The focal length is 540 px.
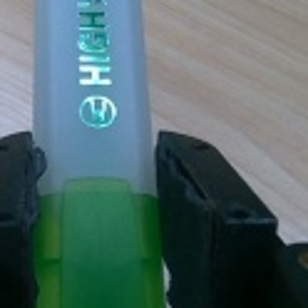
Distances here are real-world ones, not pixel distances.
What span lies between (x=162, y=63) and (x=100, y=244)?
141mm

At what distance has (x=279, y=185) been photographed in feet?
0.67

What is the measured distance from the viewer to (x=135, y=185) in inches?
3.77

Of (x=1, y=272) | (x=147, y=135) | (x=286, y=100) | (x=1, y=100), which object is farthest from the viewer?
(x=286, y=100)

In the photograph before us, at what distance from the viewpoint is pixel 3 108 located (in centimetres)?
19.7

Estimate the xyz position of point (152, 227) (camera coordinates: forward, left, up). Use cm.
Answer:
(9.4, 0.1, -1.2)

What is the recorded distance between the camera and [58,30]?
0.381 ft

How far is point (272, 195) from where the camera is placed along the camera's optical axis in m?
0.20

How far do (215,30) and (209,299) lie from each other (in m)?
0.17

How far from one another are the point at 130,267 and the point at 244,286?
0.74 inches

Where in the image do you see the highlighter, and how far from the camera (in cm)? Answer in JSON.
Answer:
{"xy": [88, 88], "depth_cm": 10.7}

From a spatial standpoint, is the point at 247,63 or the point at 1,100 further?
the point at 247,63

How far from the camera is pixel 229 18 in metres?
0.24

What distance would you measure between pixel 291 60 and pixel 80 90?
5.77 inches

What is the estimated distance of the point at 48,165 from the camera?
0.10 m

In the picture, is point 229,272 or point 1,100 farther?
point 1,100

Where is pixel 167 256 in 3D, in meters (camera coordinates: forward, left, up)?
(0.094, -0.002, -0.017)

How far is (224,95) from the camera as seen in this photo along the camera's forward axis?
8.62 inches
